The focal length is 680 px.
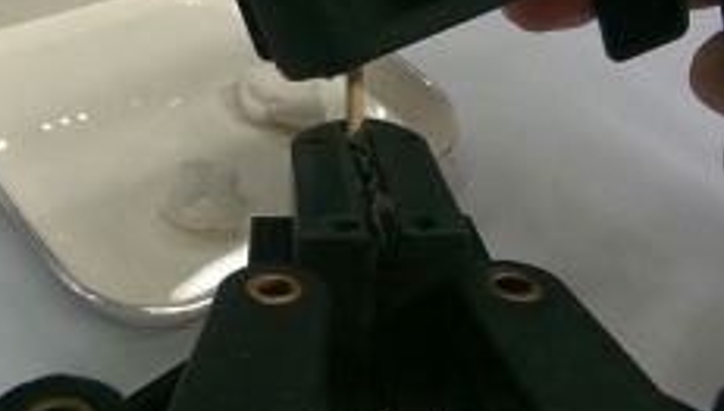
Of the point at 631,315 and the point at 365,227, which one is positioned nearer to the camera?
the point at 365,227

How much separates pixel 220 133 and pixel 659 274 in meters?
0.160

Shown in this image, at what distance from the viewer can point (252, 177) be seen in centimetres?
22.0

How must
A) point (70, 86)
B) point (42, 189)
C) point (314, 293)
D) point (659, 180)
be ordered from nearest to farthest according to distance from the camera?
point (314, 293) < point (42, 189) < point (70, 86) < point (659, 180)

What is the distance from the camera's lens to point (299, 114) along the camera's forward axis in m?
0.242

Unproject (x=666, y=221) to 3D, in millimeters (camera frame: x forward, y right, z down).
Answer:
(270, 113, 5)

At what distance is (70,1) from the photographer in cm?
24.4

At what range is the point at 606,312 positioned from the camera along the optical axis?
231 mm

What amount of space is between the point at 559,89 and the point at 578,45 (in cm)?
4.6

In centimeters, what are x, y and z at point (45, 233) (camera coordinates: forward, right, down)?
(18.3, -8.9, 0.8)

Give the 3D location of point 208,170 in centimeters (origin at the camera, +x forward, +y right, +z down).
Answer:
(21.5, -5.0, -1.1)

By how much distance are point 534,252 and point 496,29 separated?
136 mm

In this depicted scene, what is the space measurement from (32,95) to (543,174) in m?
0.188

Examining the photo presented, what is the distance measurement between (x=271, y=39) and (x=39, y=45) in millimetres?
178

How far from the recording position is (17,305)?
16.9 centimetres

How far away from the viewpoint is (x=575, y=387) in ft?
0.196

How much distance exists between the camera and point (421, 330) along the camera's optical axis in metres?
0.079

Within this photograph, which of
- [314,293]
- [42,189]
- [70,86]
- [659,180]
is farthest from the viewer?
[659,180]

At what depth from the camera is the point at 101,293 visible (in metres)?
0.176

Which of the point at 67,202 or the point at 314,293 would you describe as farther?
the point at 67,202

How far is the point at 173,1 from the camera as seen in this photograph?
0.269 m

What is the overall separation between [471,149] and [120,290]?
144 millimetres

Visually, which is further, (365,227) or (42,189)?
(42,189)
